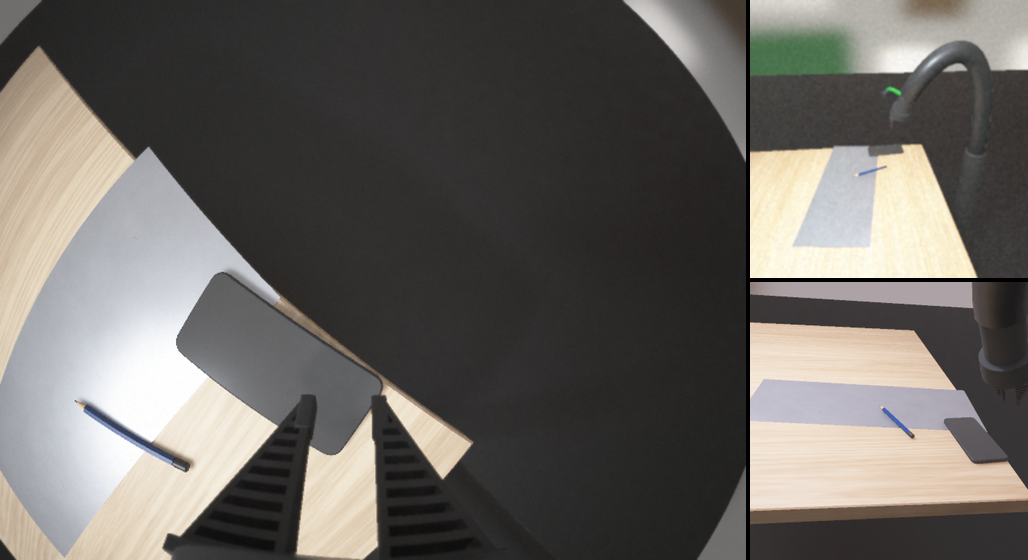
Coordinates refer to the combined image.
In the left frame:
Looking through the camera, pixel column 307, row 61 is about 0.94 meters away.
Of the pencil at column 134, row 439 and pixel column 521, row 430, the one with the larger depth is pixel column 521, row 430.
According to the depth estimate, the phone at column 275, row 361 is 0.21 meters from the camera.
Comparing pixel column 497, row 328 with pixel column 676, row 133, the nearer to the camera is pixel column 497, row 328.
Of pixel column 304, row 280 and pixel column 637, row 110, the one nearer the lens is pixel column 304, row 280.
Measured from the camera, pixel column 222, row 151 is 0.86 meters away.
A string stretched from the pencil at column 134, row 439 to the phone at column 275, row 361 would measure 0.16 meters.
